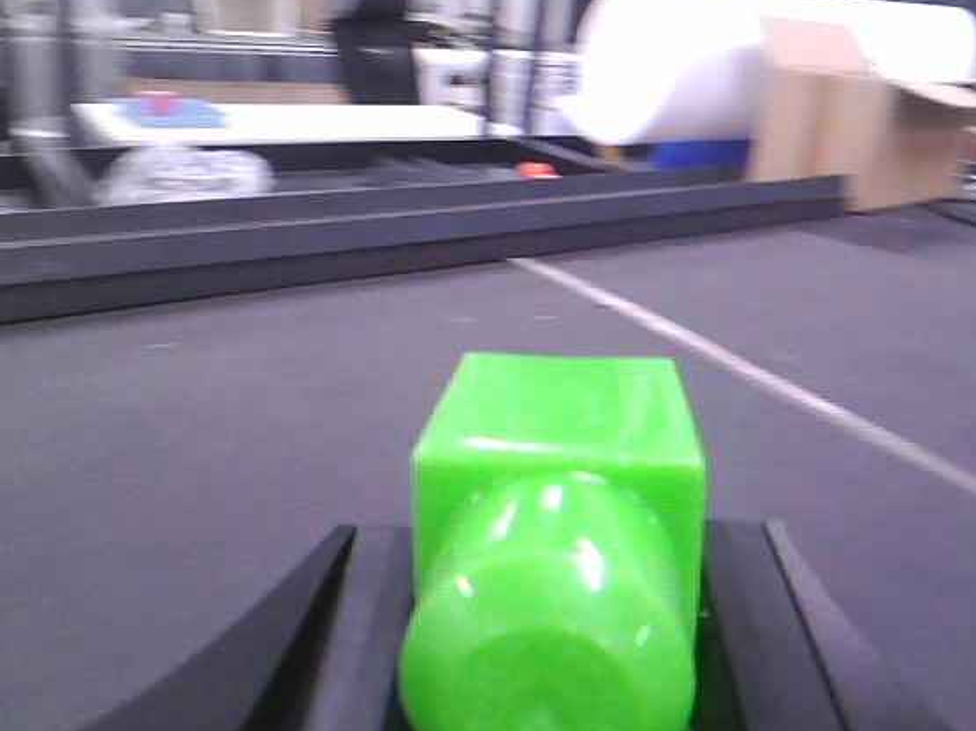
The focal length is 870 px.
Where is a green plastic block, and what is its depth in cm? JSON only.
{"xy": [549, 684], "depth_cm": 8.7}
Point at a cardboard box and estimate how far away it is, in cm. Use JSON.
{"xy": [834, 118], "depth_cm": 169.5}
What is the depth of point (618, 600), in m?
0.089
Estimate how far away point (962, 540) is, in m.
0.649
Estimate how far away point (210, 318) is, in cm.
87.1
